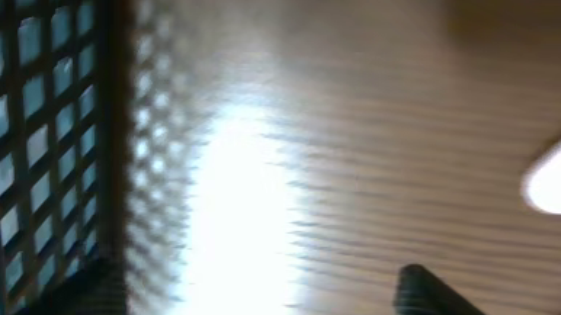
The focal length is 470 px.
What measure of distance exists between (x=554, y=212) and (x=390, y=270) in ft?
0.193

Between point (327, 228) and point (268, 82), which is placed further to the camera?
point (327, 228)

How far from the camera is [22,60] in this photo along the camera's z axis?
10.2 centimetres

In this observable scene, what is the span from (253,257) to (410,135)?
7.4 cm

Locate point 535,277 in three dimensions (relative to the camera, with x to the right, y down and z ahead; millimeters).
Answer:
(91, 43, 176)

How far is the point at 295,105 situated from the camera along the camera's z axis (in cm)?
15.5

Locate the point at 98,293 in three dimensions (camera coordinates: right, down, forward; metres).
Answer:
(-0.034, 0.025, 0.087)

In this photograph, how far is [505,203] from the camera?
164 mm

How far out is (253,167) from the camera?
0.166 metres

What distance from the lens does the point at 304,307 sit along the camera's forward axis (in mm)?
190

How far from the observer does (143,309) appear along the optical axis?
0.198 m

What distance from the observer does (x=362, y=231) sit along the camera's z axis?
6.83 inches

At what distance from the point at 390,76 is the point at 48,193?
4.17 inches

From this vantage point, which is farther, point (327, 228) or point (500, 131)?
point (327, 228)

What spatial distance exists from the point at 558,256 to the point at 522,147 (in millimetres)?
45

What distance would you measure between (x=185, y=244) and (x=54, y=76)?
0.088 metres

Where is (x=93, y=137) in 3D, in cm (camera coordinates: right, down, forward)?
(-6.0, -0.7, 14.9)

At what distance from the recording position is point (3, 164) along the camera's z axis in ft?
0.335

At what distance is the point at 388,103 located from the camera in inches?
6.00
